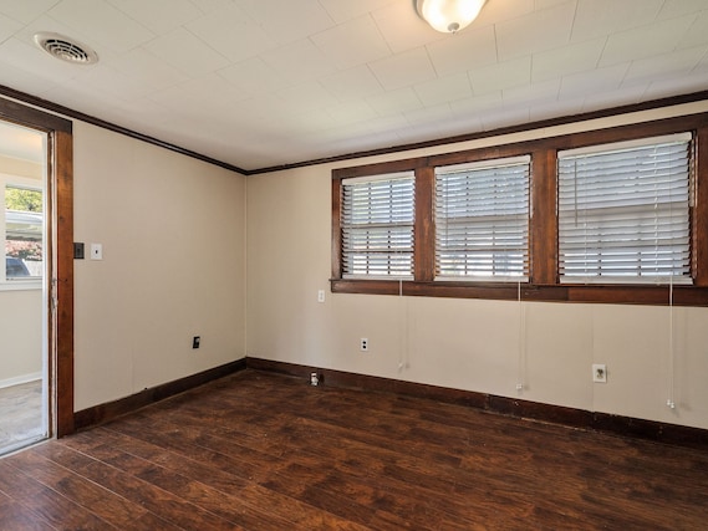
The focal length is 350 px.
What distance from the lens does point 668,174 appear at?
8.37 ft

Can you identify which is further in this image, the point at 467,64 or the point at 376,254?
the point at 376,254

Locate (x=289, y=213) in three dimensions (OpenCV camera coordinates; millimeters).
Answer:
(-737, -591, 3991)

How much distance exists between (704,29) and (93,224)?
13.0ft

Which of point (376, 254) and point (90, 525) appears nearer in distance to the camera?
point (90, 525)

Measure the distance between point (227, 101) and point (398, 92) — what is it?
1.19 metres

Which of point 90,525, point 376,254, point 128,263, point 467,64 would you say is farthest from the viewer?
point 376,254

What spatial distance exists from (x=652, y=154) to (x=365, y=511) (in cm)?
301

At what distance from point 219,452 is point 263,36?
2.48 meters

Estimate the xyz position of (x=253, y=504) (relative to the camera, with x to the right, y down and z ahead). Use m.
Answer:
(-0.52, 1.23, 1.81)

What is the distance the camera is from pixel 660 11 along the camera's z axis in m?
1.64

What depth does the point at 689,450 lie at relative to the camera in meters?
2.41

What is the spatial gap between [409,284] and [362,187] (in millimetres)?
1113

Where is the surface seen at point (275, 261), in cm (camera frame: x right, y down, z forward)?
(-91, -4, 408)

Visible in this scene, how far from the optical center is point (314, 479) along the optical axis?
2.03 metres

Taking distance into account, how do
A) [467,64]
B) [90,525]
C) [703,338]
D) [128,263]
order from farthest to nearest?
[128,263] > [703,338] > [467,64] > [90,525]

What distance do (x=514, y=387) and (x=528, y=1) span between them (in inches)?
104

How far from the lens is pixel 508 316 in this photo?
2.99m

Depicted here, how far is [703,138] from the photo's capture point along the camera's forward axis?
2.43 m

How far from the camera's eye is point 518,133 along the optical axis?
2949 millimetres

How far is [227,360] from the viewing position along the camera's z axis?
13.1 feet

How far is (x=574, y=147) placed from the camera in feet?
9.10

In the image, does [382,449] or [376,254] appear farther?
[376,254]
